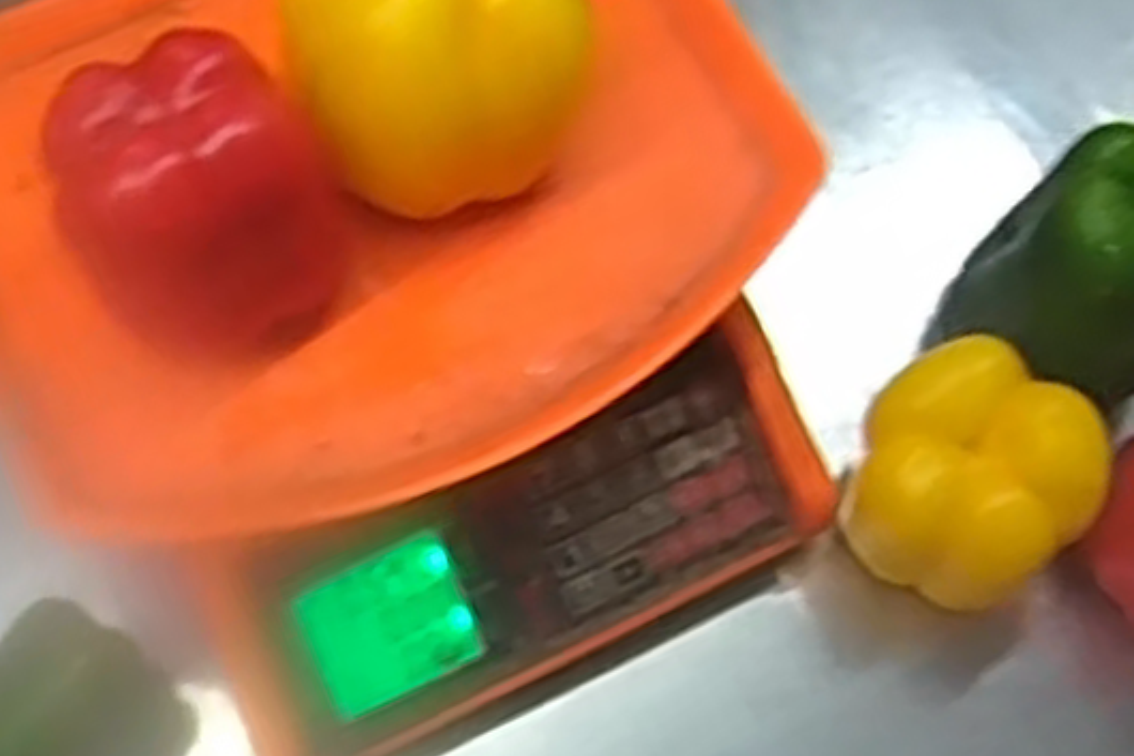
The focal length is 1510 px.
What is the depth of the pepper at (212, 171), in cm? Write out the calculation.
Edge pixels: (193, 27), (193, 352)
Physical span: about 9.9 cm
Apparent span = 352 - 27 = 325 px
Distance = focal length * physical span / apparent span = 1510 * 9.9 / 325 = 46.0 cm
